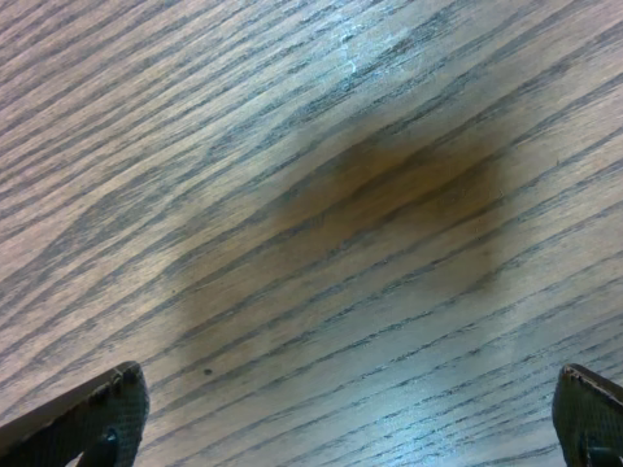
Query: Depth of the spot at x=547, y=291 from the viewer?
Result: 11.7 cm
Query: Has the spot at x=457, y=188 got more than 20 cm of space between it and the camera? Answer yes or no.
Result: no
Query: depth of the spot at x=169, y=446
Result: 15.0 cm
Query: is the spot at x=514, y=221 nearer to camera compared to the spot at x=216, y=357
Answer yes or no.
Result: yes
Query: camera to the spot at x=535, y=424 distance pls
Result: 12.7 cm
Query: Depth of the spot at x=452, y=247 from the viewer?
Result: 11.9 cm
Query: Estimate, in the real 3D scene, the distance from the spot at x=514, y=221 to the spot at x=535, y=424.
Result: 6.6 cm
